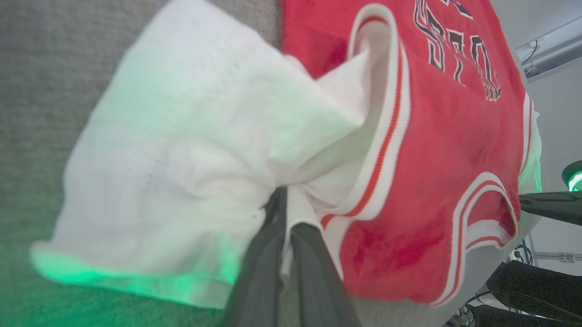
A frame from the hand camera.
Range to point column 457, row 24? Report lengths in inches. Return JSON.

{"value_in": 6.7}

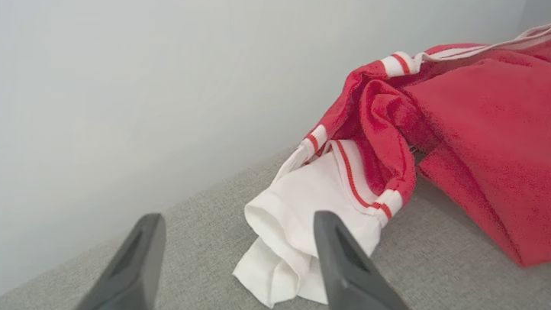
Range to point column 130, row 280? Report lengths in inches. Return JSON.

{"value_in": 2.8}

